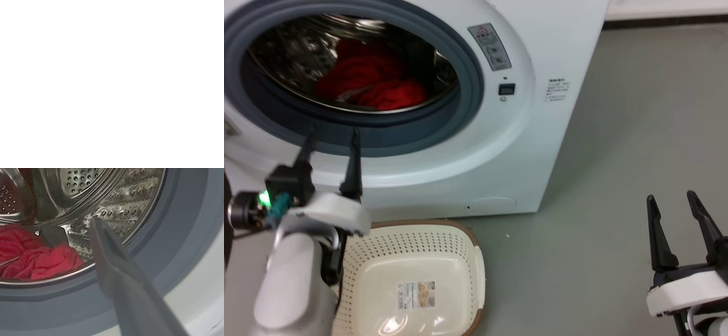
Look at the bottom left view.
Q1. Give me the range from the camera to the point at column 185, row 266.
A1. It's about 274 millimetres away.

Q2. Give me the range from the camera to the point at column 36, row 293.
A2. It's about 334 millimetres away.

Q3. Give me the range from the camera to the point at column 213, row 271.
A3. It's about 297 millimetres away.

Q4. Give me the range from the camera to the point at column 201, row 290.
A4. It's about 313 millimetres away.

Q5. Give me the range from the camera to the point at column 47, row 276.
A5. It's about 354 millimetres away.

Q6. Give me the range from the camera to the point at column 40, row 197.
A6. It's about 623 millimetres away.

